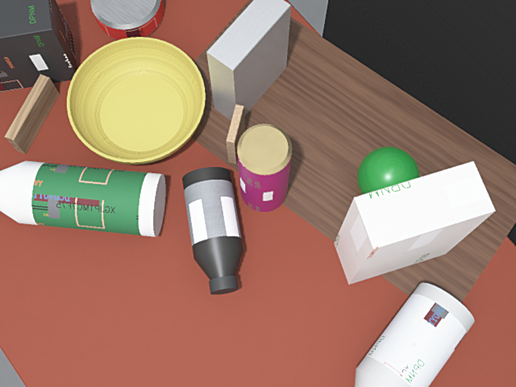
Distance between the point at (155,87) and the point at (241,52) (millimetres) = 171mm
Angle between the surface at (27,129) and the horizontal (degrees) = 90°
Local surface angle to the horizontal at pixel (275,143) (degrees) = 0°
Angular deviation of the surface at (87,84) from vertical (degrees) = 33°
